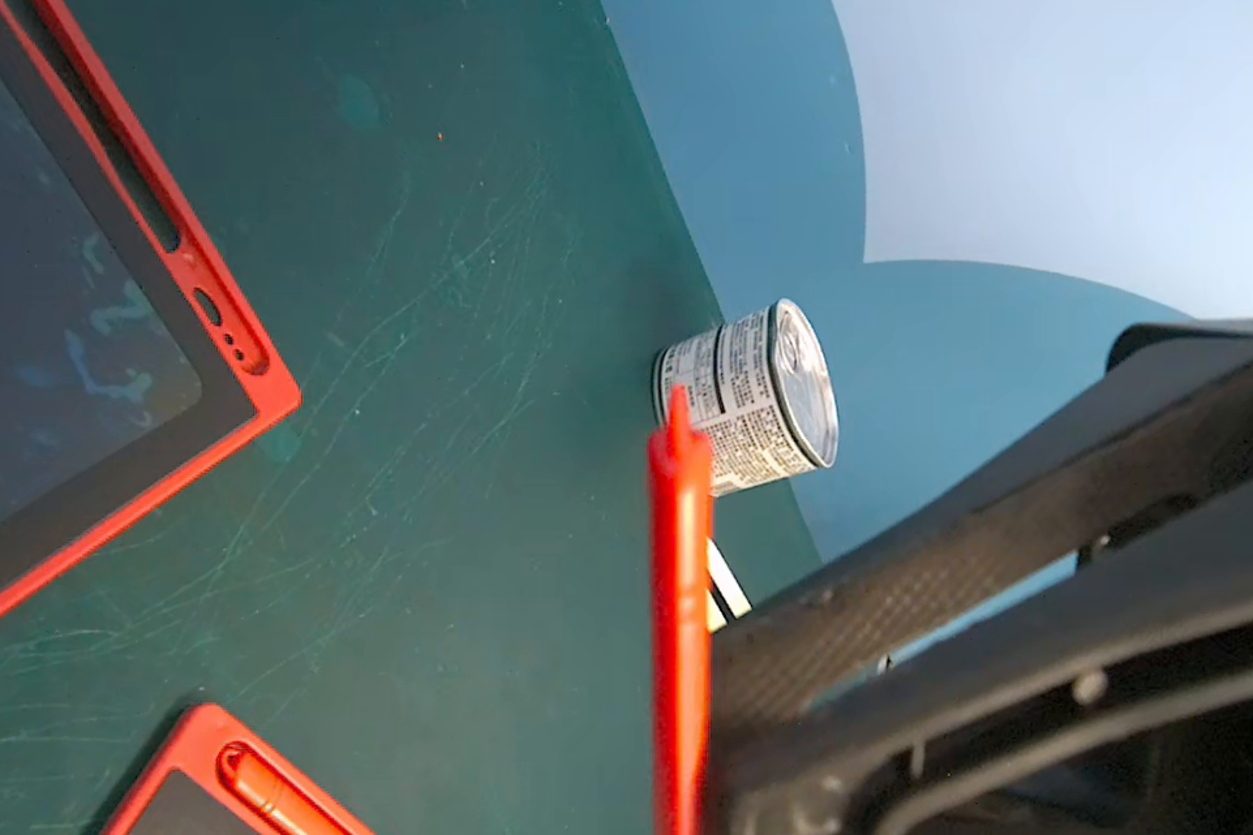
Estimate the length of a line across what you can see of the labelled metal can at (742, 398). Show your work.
True size ≈ 6.6 cm
Edges: (723, 326), (765, 481)
Size in pixels = √((765 - 723)² + (481 - 326)²) = 161 px
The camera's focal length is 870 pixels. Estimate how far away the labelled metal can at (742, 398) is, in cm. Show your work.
Distance = focal length · true size / size in pixels = 870 · 6.6 / 161 = 35.7 cm
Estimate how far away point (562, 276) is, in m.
0.345
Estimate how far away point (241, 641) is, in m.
0.194
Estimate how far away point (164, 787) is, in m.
0.172
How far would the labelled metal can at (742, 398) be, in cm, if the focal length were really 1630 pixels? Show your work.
Distance = focal length · true size / size in pixels = 1630 · 6.6 / 161 = 66.8 cm
